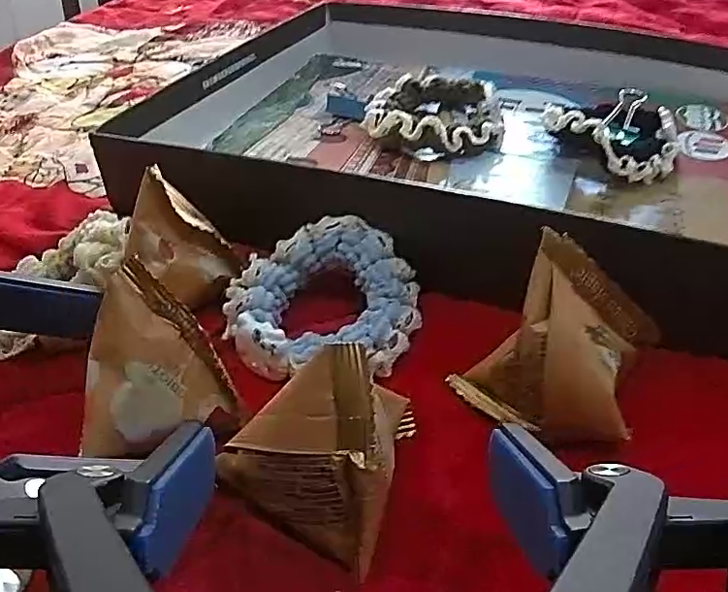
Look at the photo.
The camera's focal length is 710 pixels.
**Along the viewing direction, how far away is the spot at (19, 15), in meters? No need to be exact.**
2.48

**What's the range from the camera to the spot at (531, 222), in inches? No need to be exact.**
9

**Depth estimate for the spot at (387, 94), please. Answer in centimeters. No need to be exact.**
36

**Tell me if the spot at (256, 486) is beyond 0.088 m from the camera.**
Yes

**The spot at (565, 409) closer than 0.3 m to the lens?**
Yes

